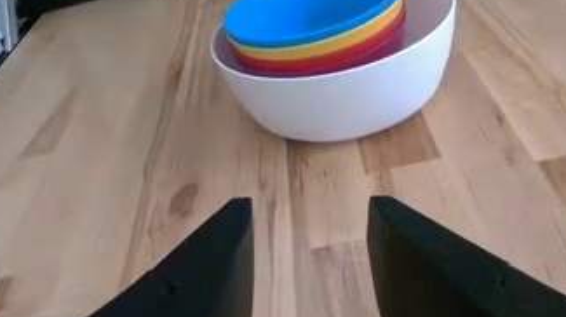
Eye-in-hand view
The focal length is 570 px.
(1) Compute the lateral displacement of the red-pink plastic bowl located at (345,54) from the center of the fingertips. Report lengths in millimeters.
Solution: 36 mm to the right
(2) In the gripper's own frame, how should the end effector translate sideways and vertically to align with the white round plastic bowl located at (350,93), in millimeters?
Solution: 37 mm to the right; 40 mm down
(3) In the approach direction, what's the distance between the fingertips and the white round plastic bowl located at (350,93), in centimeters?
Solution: 20.6 cm
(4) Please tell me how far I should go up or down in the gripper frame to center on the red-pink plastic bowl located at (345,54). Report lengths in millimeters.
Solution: 24 mm down
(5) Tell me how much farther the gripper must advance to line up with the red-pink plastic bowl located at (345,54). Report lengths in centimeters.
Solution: 22.9 cm
